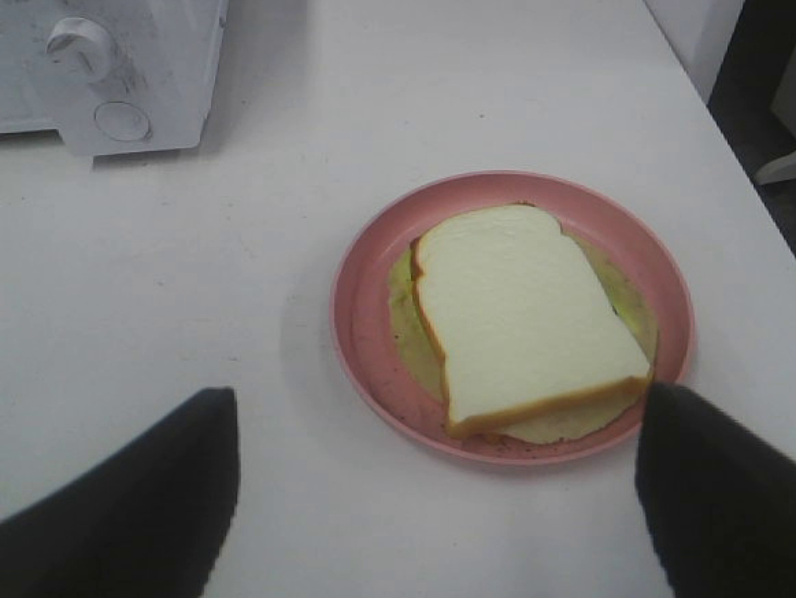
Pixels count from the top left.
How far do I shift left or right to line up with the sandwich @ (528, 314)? Right 5.4 centimeters.
